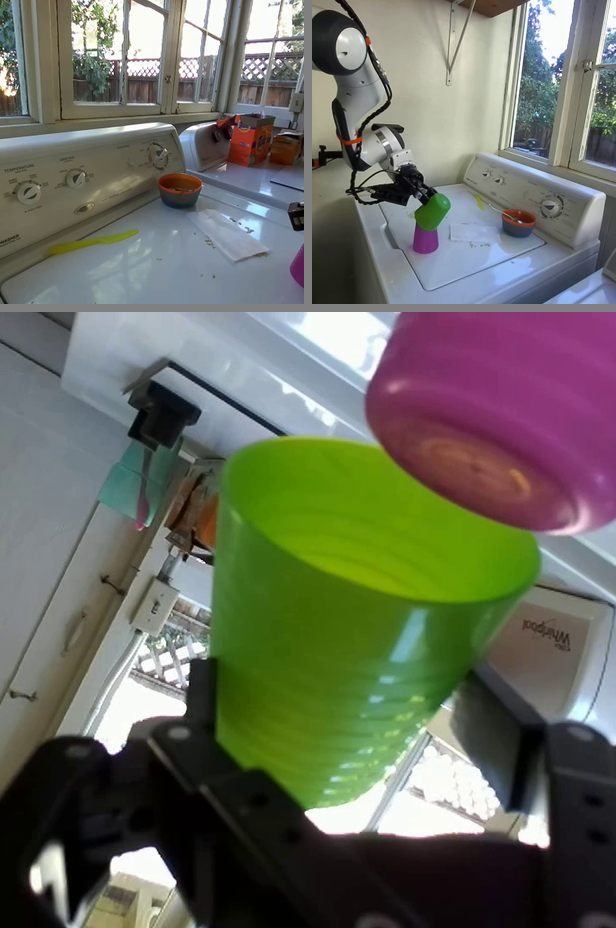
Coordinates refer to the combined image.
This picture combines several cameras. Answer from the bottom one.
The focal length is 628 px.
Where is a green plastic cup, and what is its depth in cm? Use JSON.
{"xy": [354, 636], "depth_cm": 12.5}
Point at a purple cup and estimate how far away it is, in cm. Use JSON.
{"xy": [532, 422], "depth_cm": 10.8}
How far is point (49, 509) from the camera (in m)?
1.318
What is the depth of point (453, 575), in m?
0.169
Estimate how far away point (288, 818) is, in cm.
9.0
